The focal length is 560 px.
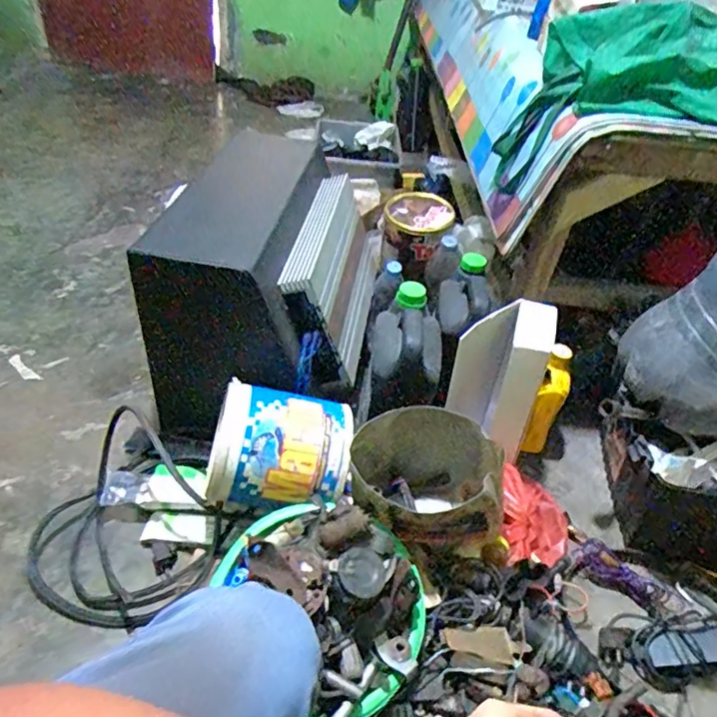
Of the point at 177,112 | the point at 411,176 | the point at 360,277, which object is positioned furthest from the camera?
the point at 177,112

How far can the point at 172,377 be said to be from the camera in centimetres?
93.0

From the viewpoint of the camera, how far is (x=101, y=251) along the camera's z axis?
1.44m

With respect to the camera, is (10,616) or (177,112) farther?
(177,112)

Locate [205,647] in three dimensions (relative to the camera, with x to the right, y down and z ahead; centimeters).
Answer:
(-10.2, 19.2, 37.3)

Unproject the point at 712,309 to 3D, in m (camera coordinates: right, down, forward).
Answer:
(0.531, -0.074, 0.842)

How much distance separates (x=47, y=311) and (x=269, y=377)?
2.054ft

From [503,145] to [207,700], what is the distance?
94.6 cm

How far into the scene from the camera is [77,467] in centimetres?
96.5

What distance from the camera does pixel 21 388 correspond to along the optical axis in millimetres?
1075

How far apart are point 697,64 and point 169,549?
1070 mm

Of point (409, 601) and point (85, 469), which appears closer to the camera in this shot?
point (409, 601)

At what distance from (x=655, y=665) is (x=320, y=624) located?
1.650 ft

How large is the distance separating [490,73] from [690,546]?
1012 millimetres

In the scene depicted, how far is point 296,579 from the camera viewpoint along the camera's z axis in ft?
2.21

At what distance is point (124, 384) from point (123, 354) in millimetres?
77

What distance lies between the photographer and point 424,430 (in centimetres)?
82.2

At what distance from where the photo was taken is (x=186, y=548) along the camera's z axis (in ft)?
2.82

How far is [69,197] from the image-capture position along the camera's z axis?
1572 mm

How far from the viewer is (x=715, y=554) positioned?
903 millimetres

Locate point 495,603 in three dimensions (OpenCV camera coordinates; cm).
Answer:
(19.8, 35.3, 80.8)

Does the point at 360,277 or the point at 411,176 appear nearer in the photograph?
the point at 360,277

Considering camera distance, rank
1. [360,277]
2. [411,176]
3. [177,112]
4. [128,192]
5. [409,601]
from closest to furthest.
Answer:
1. [409,601]
2. [360,277]
3. [128,192]
4. [411,176]
5. [177,112]
